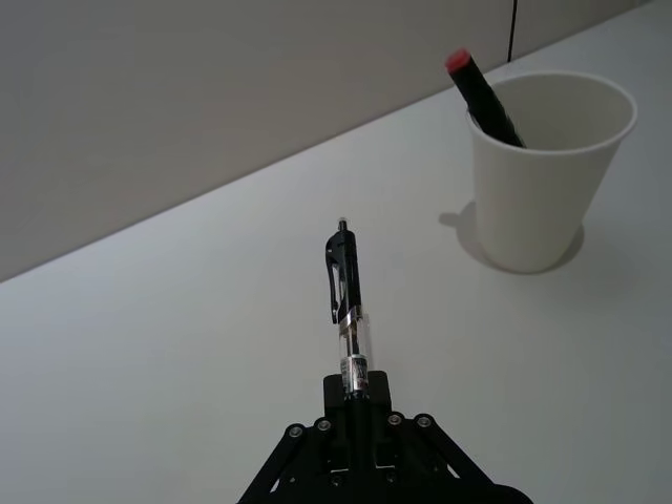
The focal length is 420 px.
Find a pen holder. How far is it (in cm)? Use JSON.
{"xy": [547, 167], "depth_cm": 24.3}
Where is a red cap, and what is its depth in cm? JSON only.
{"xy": [458, 60], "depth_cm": 25.6}
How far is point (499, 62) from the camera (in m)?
0.511
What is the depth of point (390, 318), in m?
0.306
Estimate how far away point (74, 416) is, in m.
0.298
